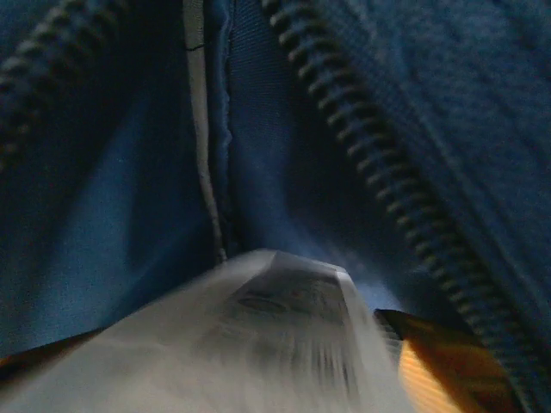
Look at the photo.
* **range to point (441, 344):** 72 millimeters
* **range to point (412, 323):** 81 millimeters
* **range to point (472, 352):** 70 millimeters
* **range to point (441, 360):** 70 millimeters
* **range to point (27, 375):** 60 millimeters
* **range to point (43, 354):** 67 millimeters
